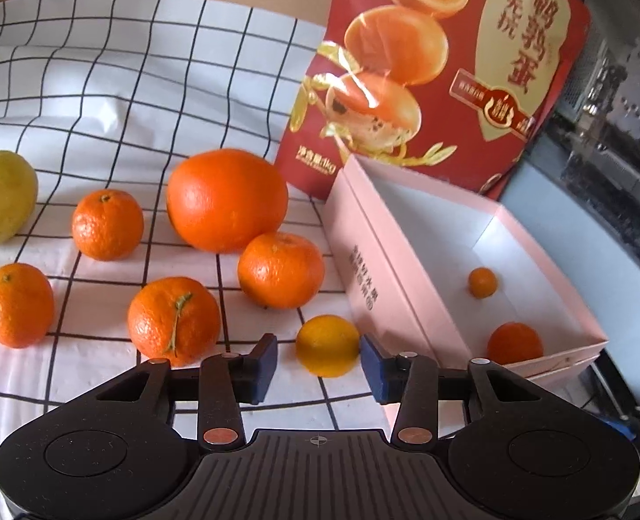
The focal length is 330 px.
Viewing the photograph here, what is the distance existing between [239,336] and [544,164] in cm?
44.4

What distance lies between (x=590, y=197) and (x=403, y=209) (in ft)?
0.88

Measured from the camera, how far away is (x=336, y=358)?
0.461 feet

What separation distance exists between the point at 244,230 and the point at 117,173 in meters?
0.15

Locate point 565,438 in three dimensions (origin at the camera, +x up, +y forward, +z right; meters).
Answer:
(-0.039, 0.049, 0.054)

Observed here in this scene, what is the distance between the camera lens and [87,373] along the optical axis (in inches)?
4.81

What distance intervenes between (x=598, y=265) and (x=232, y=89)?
1.388ft

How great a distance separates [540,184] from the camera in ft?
1.06

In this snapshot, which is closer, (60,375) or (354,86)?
(60,375)

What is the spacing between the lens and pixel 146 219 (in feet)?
0.71

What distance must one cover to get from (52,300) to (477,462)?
0.18m

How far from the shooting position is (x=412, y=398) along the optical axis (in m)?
0.07

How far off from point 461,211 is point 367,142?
123 millimetres

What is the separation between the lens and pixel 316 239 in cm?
27.0

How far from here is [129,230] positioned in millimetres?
169

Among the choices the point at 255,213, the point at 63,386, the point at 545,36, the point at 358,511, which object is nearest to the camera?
the point at 358,511

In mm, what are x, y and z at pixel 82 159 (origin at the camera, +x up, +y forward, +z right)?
(83, 211, -195)

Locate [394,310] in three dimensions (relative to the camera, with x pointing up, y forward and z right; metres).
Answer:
(-0.027, 0.174, 0.041)

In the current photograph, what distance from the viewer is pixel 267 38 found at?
10.79 inches

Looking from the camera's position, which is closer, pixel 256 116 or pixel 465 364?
pixel 465 364

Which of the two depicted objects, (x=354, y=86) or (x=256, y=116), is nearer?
(x=354, y=86)

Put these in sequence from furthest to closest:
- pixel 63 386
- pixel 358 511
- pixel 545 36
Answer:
pixel 545 36, pixel 63 386, pixel 358 511

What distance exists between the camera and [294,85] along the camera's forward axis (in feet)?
1.03
